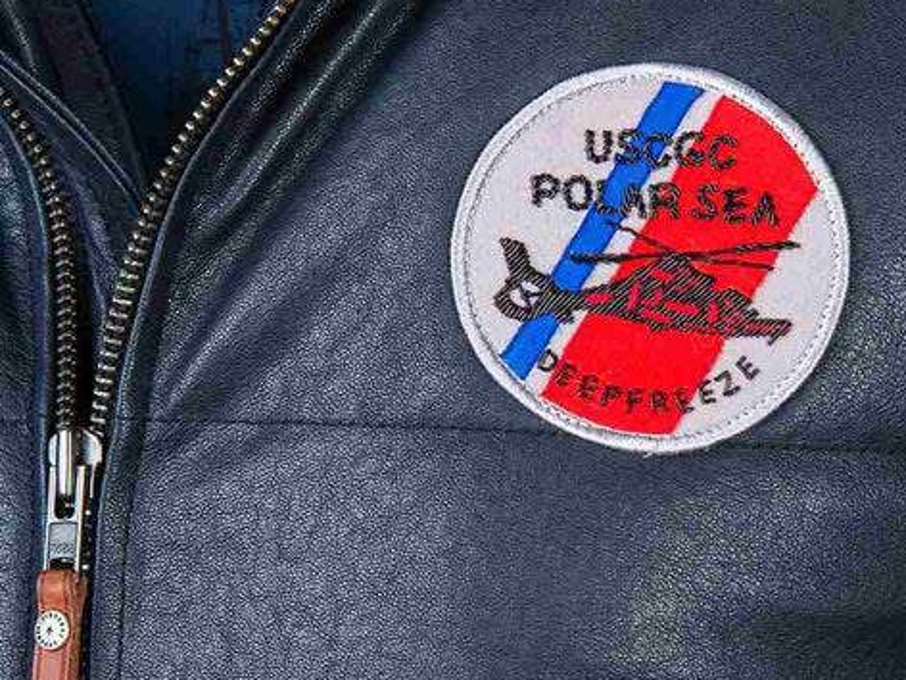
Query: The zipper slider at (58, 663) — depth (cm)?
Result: 54.6 cm
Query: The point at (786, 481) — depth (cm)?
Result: 54.8 cm
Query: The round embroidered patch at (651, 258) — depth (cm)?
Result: 54.6 cm
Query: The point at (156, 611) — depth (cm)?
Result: 54.9 cm
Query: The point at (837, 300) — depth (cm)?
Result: 54.3 cm
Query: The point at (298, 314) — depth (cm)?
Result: 55.1 cm
